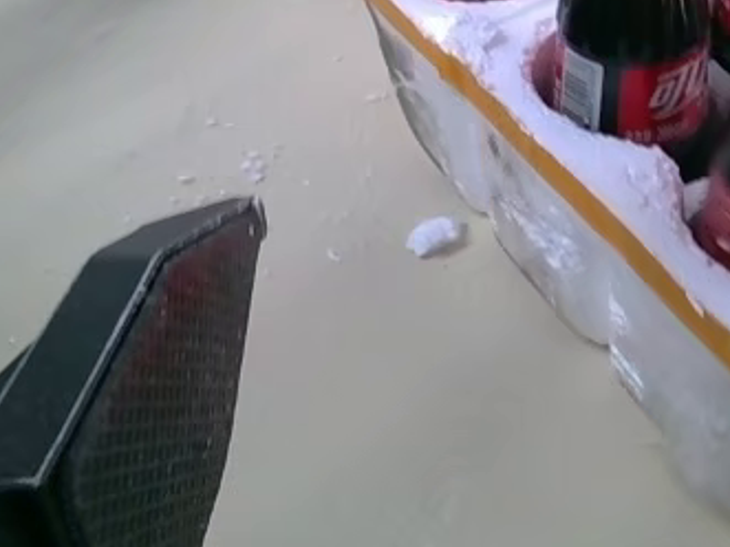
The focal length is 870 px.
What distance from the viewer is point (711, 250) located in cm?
23.4

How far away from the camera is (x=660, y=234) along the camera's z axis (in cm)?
22.7

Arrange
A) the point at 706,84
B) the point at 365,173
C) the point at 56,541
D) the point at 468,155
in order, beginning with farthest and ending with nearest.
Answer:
the point at 365,173 → the point at 468,155 → the point at 706,84 → the point at 56,541

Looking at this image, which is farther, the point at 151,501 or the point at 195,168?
the point at 195,168

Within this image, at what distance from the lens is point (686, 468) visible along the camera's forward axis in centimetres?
27.8

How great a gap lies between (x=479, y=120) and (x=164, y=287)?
0.770 ft

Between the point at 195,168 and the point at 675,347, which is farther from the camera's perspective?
the point at 195,168

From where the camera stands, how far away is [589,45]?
25.2 cm

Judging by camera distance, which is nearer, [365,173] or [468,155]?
[468,155]

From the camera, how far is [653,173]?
0.784ft

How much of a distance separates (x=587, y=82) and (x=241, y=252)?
192 mm

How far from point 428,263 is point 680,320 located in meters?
0.149

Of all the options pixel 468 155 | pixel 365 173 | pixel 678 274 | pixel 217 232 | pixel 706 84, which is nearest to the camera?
pixel 217 232

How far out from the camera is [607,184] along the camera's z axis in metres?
0.239

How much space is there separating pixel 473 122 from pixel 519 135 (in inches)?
1.58

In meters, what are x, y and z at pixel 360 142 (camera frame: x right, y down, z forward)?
(-0.002, -0.064, 0.420)

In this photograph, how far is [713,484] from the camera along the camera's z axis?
272 mm

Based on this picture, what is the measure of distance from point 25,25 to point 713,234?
0.461 metres

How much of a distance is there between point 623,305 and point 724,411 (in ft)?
0.147

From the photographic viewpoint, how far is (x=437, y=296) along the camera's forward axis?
0.353 m

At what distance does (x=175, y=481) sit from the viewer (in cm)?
7.7

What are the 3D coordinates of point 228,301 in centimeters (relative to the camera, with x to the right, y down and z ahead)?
(-1.4, 0.3, 9.2)

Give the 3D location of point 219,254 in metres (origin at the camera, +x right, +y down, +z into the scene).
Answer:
(-0.015, -0.002, 0.090)
